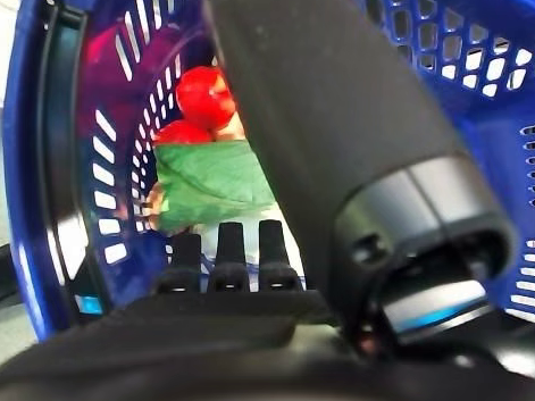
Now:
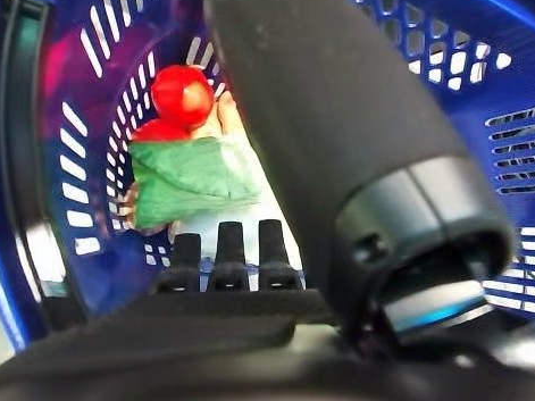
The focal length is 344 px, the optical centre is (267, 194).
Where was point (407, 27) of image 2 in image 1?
[444, 32]
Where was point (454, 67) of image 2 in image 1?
[491, 73]
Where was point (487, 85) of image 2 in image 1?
[524, 93]
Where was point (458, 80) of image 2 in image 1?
[493, 86]
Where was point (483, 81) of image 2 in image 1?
[520, 88]
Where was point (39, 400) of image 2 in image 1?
on the gripper
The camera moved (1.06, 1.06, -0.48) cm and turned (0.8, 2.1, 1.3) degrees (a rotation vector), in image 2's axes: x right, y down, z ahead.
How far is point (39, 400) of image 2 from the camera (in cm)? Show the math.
Same point in image 1: it moves with the camera, so can't triangulate
Depth by eye ≈ 4.9 cm
